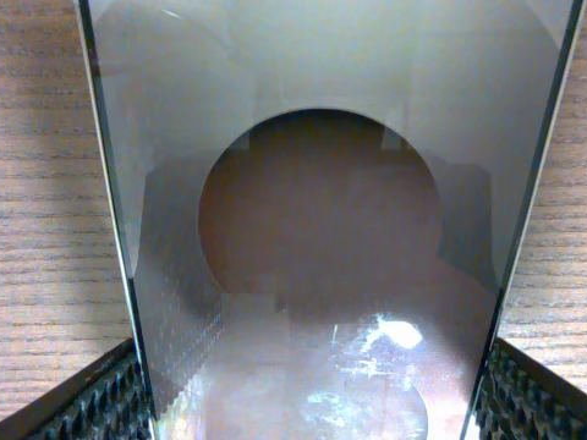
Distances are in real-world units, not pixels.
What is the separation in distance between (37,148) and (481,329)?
0.100 meters

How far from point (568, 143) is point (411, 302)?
45 millimetres

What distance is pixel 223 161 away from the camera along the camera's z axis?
2.96 inches

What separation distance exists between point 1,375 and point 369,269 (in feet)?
0.311

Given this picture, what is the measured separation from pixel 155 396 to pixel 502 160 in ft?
0.301

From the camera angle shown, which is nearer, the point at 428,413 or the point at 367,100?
the point at 367,100

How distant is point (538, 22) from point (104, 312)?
10.7 cm

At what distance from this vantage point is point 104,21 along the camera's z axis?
70 mm

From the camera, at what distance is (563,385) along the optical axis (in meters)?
0.069

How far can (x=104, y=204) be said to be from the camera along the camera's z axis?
0.084 metres

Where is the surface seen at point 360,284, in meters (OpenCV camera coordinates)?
(0.014, 0.013, 0.083)

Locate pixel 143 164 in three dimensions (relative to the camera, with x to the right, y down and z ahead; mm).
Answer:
(-28, -10, 76)

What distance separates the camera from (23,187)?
8.3 centimetres

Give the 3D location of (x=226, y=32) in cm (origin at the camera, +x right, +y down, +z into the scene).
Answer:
(-1.1, -3.1, 6.7)

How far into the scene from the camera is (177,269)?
0.083 metres

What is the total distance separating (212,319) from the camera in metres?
0.087

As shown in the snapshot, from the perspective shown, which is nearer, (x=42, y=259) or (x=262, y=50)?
(x=262, y=50)

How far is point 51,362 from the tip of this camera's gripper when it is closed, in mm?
65

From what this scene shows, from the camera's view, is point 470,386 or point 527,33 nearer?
point 527,33

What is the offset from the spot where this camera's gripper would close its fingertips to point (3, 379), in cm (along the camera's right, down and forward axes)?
(-7.8, 0.6, 0.8)

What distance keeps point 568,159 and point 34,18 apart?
0.102m

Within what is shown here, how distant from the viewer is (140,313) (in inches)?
3.41

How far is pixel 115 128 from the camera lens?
0.244 feet

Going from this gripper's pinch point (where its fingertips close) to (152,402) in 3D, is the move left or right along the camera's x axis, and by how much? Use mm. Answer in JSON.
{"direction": "left", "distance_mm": 39}
